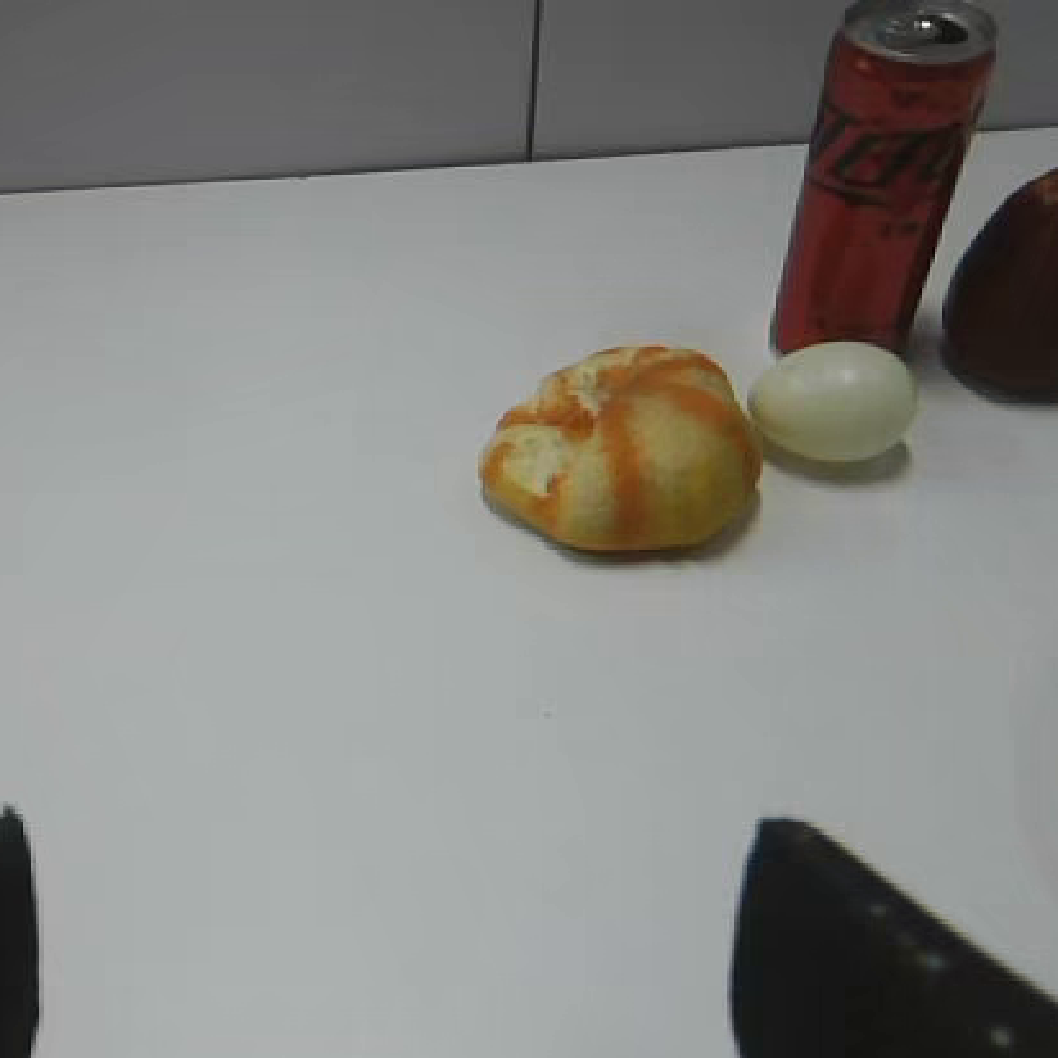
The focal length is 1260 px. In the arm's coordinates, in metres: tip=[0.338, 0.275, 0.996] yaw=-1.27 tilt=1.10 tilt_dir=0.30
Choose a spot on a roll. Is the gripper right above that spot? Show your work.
Roll: pixel (622, 448)
Where the gripper would land: below the picture
Gap right in the picture ≈ 0.093 m
Gap up in the picture ≈ 0.289 m
Picture right, in the arm's axes = (cos(yaw), sin(yaw)) = (cos(-1.27), sin(-1.27)) = (0.296, -0.955)
Picture up, in the arm's axes = (-sin(yaw), cos(yaw)) = (0.955, 0.296)
Move = gap right · picture right + gap up · picture up = 0.093 · (0.296, -0.955) + 0.289 · (0.955, 0.296) = (0.304, -0.003) m
Goal = tip + move = (0.338, 0.275) + (0.304, -0.003) = (0.642, 0.272) m
Length of the move = √(0.304² + (-0.003)²) = 0.304 m
Lined up (within 0.02 m)? 0.304 ≥ 0.02, so no
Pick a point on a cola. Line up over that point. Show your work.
Cola: pixel (884, 173)
Where the gripper would land: below the picture
Gap right in the picture ≈ 0.194 m
Gap up in the picture ≈ 0.381 m
Picture right, in the arm's axes = (cos(yaw), sin(yaw)) = (cos(-1.27), sin(-1.27)) = (0.296, -0.955)
Picture up, in the arm's axes = (-sin(yaw), cos(yaw)) = (0.955, 0.296)
Move = gap right · picture right + gap up · picture up = 0.194 · (0.296, -0.955) + 0.381 · (0.955, 0.296) = (0.421, -0.072) m
Goal = tip + move = (0.338, 0.275) + (0.421, -0.072) = (0.759, 0.203) m
Length of the move = √(0.421² + (-0.072)²) = 0.427 m
Lined up already (within 0.02 m)? 0.427 ≥ 0.02, so no
